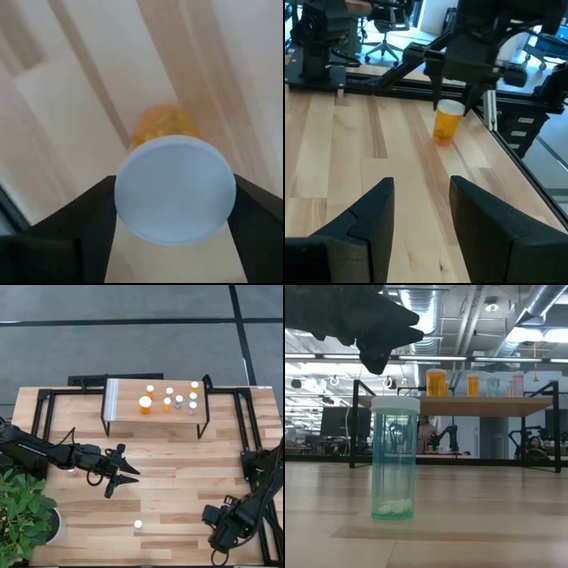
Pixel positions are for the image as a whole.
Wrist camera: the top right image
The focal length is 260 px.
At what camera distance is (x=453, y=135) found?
466 mm

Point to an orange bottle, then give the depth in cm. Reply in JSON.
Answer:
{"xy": [447, 127], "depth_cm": 44.4}

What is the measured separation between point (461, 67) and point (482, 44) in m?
0.049

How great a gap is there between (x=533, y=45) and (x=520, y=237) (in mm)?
5020

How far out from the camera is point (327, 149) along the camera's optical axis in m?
0.371

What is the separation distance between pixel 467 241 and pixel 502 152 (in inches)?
16.81

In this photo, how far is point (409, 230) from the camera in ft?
0.969

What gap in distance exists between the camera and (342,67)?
1.877ft

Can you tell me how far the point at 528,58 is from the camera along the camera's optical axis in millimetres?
4573

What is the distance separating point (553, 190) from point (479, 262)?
6.719ft

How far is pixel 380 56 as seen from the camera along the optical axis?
9.981ft

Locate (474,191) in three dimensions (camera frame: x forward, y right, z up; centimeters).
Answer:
(9.1, 1.6, -1.7)

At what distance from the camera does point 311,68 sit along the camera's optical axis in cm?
49.1

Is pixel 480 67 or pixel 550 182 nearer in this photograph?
pixel 480 67

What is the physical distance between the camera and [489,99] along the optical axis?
0.580 m

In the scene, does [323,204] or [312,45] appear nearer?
[323,204]

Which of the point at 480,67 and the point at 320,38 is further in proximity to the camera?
the point at 320,38

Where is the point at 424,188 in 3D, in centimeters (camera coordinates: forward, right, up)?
(35.9, -0.4, -6.7)
